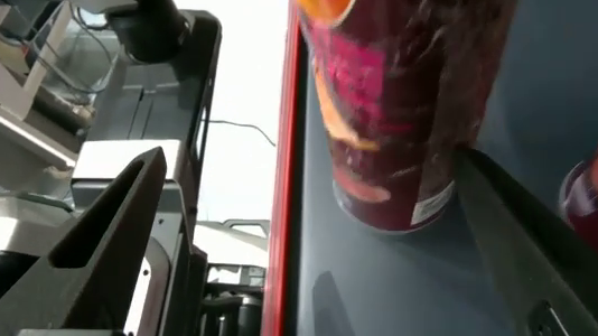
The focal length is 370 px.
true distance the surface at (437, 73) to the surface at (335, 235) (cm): 13.7
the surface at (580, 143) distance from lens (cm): 19.7
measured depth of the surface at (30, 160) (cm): 112.2
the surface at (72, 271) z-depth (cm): 7.5
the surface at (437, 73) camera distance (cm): 9.6
